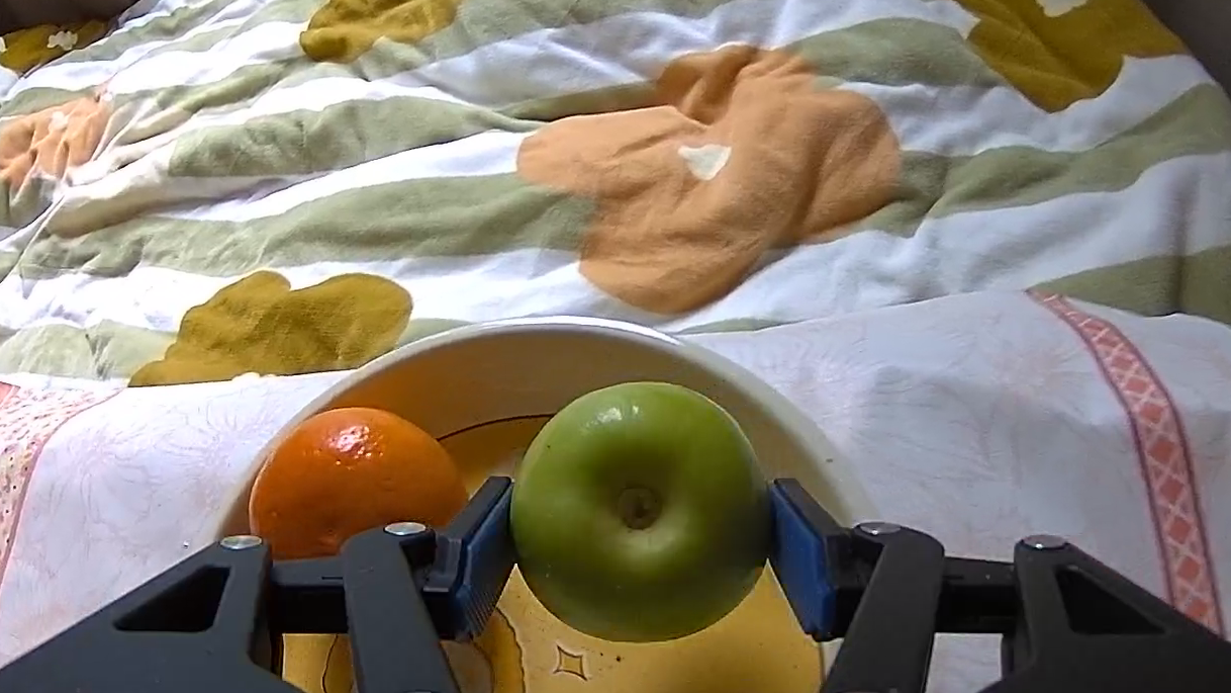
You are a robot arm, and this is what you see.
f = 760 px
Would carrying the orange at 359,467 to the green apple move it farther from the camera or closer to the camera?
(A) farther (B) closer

(B) closer

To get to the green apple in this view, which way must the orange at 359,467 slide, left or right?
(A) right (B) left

(A) right

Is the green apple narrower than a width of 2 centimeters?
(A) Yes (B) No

(B) No

